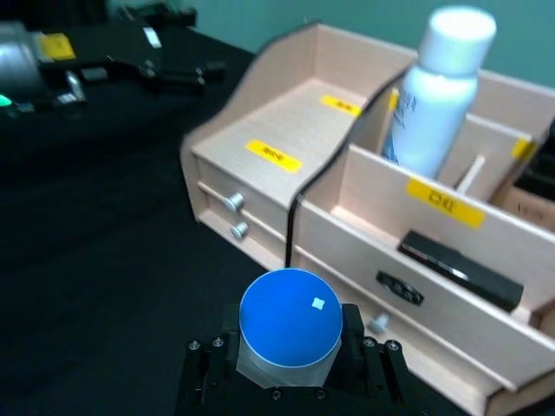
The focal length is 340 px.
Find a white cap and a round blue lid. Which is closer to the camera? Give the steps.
White cap: at (460, 35), depth ≈ 17.8 cm
Round blue lid: at (290, 312), depth ≈ 15.6 cm
Depths: 15.6 < 17.8
Answer: round blue lid
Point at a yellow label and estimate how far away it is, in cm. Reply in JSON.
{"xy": [270, 153], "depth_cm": 27.5}
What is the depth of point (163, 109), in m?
0.478
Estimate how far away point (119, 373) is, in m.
0.235
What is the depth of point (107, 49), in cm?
28.5
